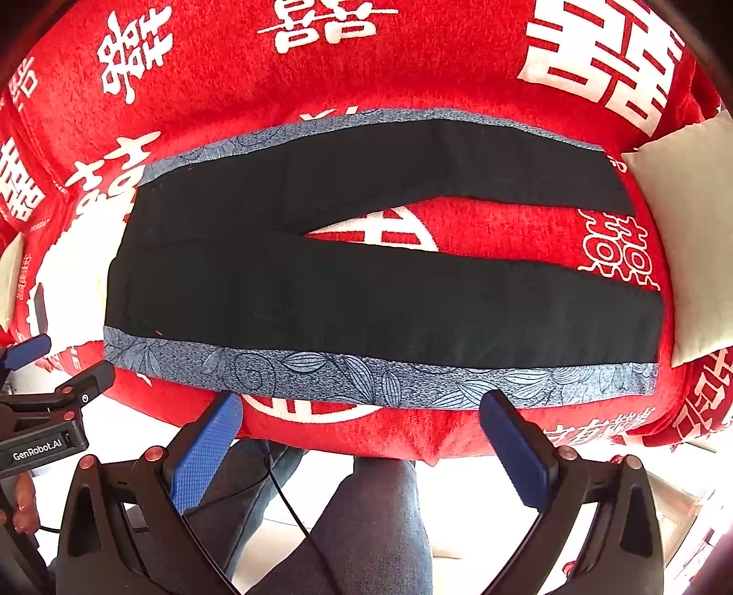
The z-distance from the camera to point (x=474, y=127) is thirty-two centimetres.
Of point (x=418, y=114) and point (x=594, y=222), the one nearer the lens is point (x=594, y=222).
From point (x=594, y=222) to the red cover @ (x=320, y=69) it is forty-six centimetres.
